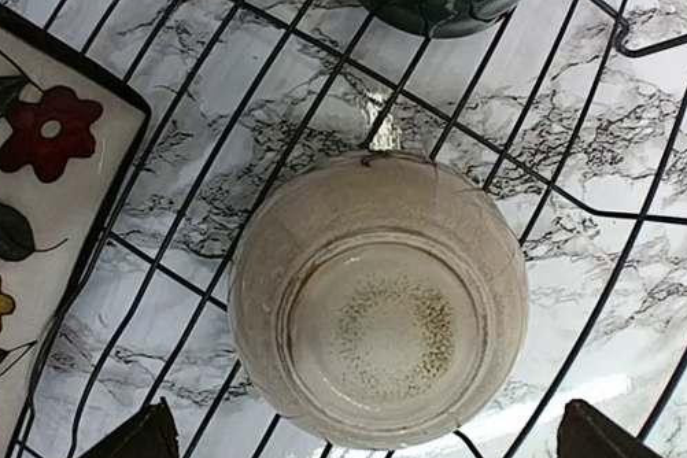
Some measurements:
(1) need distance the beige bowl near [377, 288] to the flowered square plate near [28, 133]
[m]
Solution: My estimate is 0.136 meters.
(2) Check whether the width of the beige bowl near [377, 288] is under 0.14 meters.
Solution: yes
